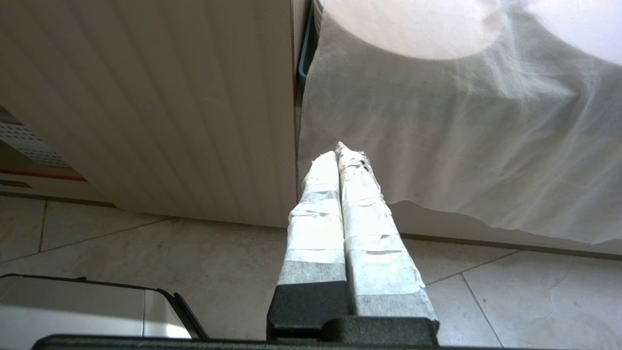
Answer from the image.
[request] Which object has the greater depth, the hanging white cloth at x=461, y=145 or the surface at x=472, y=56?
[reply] Farther: the hanging white cloth at x=461, y=145
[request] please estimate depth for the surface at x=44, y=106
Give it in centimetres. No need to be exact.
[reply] The camera is 41 cm from the surface at x=44, y=106.
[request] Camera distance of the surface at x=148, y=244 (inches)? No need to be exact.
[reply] 28 in from the camera.
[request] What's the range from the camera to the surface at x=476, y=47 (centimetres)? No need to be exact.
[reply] I'd say 34 cm.
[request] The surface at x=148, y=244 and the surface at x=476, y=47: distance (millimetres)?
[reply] I'd say 730 mm.
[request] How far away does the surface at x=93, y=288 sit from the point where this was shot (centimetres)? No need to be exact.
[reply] That's 41 cm.
